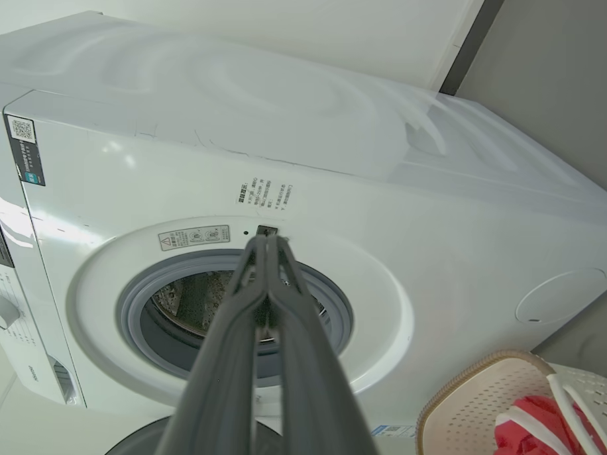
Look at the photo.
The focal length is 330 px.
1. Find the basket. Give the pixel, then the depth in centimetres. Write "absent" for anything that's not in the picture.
(x=476, y=403), 53.8 cm
